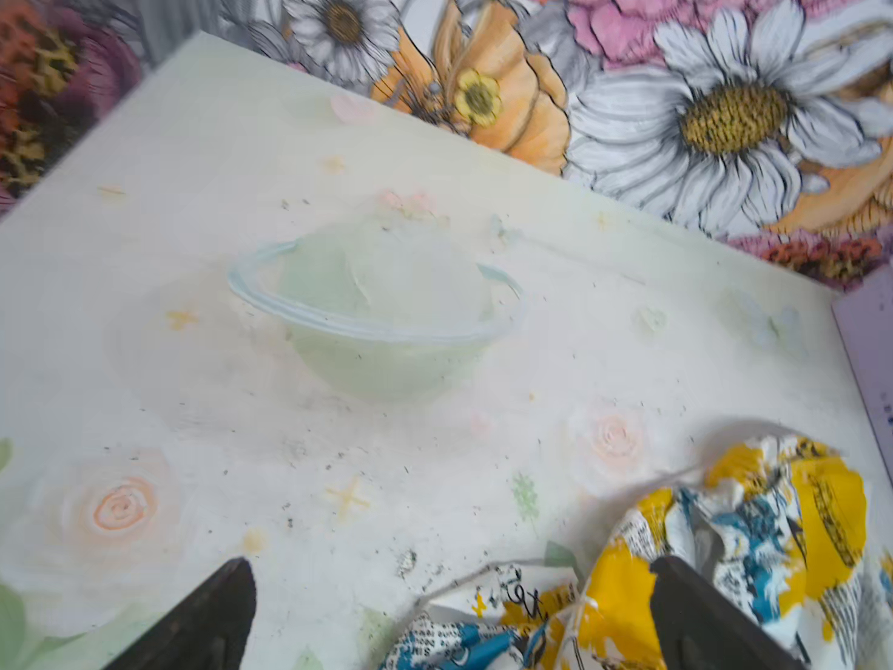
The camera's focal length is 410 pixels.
How much farther forward along the tool axis is the cloth seen at (x=513, y=653) than the fingertips? Answer: approx. 84 millimetres
How far must the end effector travel sideways and vertically to aim directly at the cloth seen at (x=513, y=653)? Answer: 37 millimetres right, 179 millimetres down
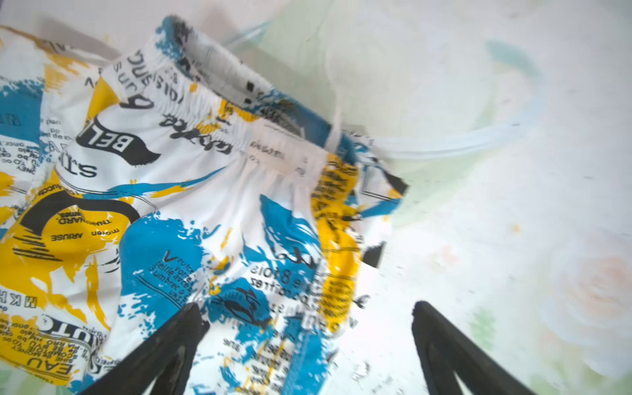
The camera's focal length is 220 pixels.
How much farther forward along the tool axis is the printed garment seen at (x=189, y=200) than the fingertips? Answer: approx. 63 millimetres
How far must the end effector travel sideways and vertically to aim directly at the printed garment seen at (x=189, y=200)? Answer: 74 millimetres left, 19 millimetres up
